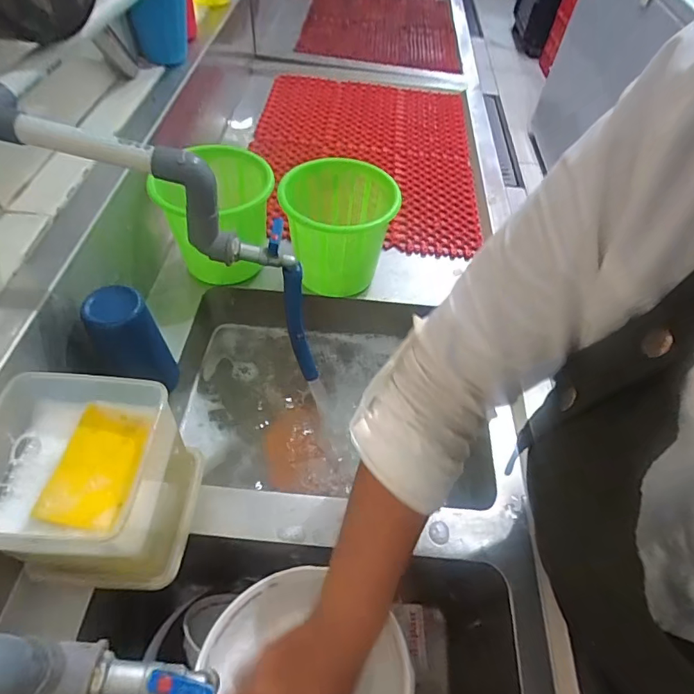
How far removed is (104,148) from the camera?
37.9 centimetres

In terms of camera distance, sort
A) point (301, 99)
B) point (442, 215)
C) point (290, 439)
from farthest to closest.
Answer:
1. point (301, 99)
2. point (442, 215)
3. point (290, 439)

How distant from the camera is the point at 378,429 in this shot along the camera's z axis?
359mm

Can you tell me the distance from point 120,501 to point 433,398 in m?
0.278

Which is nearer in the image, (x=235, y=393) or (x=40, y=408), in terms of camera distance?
(x=40, y=408)

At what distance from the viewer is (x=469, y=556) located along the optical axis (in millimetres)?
486

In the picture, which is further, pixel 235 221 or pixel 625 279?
pixel 235 221

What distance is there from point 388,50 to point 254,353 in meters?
1.044

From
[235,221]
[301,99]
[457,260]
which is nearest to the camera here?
[235,221]

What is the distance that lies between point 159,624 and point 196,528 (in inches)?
10.20

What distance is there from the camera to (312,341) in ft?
2.543

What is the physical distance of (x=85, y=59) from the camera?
2.186 ft

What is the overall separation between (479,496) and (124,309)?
1.427ft

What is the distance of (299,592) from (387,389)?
0.720ft

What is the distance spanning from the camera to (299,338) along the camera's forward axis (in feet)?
1.826

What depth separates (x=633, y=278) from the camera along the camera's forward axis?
20.5 cm

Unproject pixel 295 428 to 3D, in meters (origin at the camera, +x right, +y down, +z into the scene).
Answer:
(-0.075, 0.119, 0.672)

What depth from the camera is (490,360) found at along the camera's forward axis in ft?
0.992

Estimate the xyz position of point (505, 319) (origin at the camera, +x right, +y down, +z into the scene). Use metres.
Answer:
(0.097, -0.017, 0.282)

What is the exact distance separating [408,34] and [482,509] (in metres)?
1.408

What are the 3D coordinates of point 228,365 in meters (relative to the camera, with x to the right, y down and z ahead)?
(-0.191, 0.030, 0.742)

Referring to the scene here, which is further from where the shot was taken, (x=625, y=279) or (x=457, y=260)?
(x=457, y=260)

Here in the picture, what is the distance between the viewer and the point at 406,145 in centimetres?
100.2
